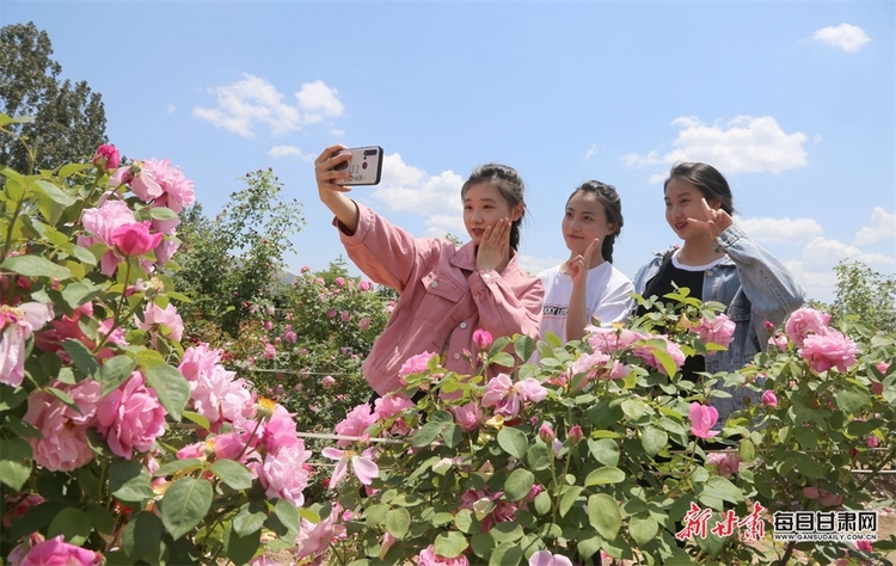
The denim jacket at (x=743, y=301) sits 272 cm from the camera.
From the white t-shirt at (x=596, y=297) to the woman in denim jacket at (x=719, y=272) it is 37 cm.
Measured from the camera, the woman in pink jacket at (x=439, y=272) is 271 cm away.
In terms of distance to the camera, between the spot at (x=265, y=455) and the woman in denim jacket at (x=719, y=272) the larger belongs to the woman in denim jacket at (x=719, y=272).
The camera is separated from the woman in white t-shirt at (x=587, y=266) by 277 cm.
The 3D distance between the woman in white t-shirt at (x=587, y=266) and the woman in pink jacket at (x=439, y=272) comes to 43 cm.
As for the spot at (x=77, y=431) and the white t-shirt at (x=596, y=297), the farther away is the white t-shirt at (x=596, y=297).
